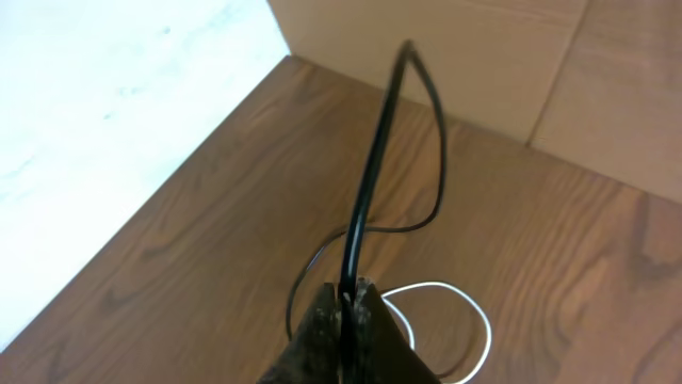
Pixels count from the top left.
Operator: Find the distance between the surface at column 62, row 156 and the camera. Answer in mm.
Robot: approximately 393 mm
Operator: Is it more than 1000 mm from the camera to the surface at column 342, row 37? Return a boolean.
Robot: false
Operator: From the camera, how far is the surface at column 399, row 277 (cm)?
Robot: approximately 37.8 cm
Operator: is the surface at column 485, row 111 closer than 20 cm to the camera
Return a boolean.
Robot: false
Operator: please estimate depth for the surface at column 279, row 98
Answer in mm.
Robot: approximately 556 mm
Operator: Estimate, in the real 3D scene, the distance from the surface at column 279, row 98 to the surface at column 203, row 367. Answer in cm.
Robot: approximately 38.9 cm
